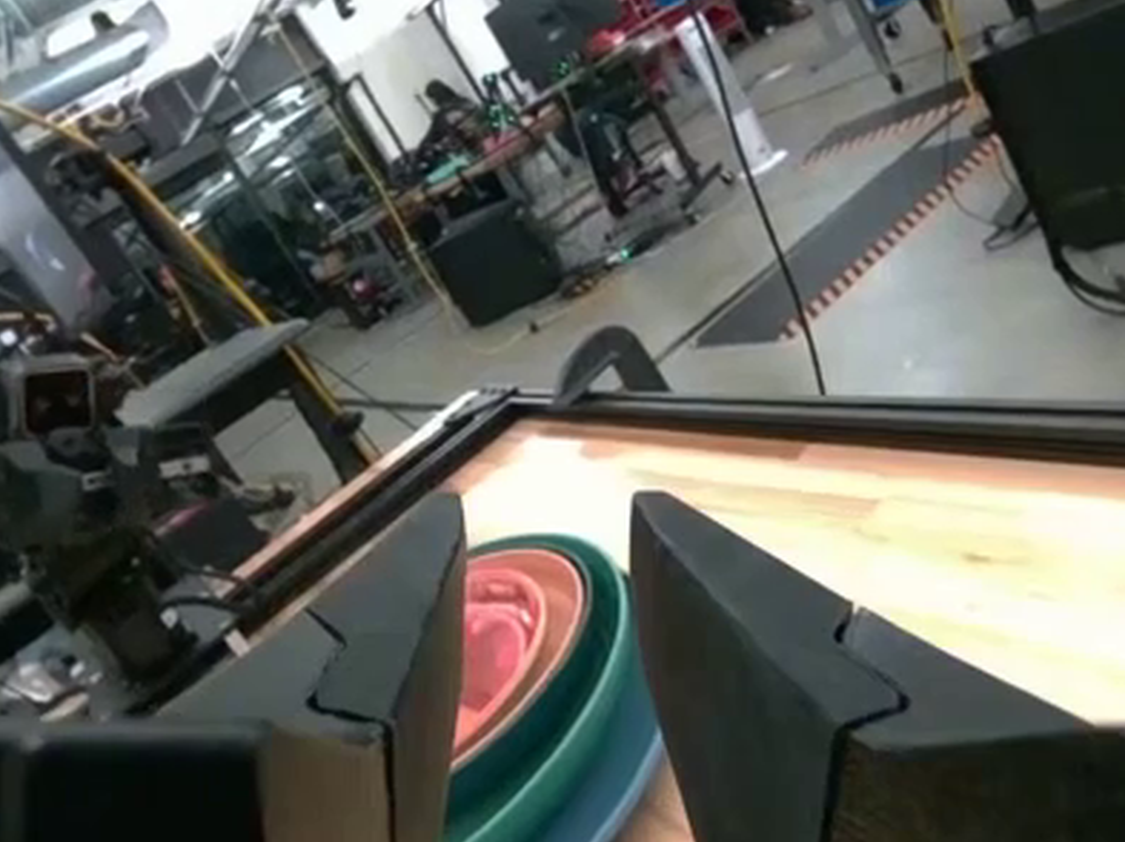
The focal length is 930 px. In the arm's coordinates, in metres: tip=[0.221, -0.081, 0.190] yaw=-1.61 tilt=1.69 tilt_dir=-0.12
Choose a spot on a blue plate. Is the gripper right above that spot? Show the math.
Blue plate: at (582, 831)
Going straight down, the gripper lands: below the image
Offset right in the image ≈ -0.072 m
Offset up in the image ≈ 0.179 m
Image right, in the arm's axes = (cos(yaw), sin(yaw)) = (cos(-1.61), sin(-1.61)) = (-0.039, -0.999)
Image up, in the arm's axes = (-sin(yaw), cos(yaw)) = (0.999, -0.039)
Move = offset right × image right + offset up × image up = -0.072 × (-0.039, -0.999) + 0.179 × (0.999, -0.039) = (0.182, 0.065) m
Target = tip + move = (0.221, -0.081) + (0.182, 0.065) = (0.403, -0.016) m
Distance to move = √(0.182² + 0.065²) = 0.193 m
Lined up (within 0.02 m)? 0.193 ≥ 0.02, so no
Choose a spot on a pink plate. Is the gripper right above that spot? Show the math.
Pink plate: at (539, 571)
Going straight down, the gripper lands: below the image
Offset right in the image ≈ -0.064 m
Offset up in the image ≈ 0.344 m
Image right, in the arm's axes = (cos(yaw), sin(yaw)) = (cos(-1.61), sin(-1.61)) = (-0.039, -0.999)
Image up, in the arm's axes = (-sin(yaw), cos(yaw)) = (0.999, -0.039)
Move = offset right × image right + offset up × image up = -0.064 × (-0.039, -0.999) + 0.344 × (0.999, -0.039) = (0.346, 0.051) m
Target = tip + move = (0.221, -0.081) + (0.346, 0.051) = (0.567, -0.030) m
Distance to move = √(0.346² + 0.051²) = 0.350 m
Lined up (within 0.02 m)? 0.350 ≥ 0.02, so no
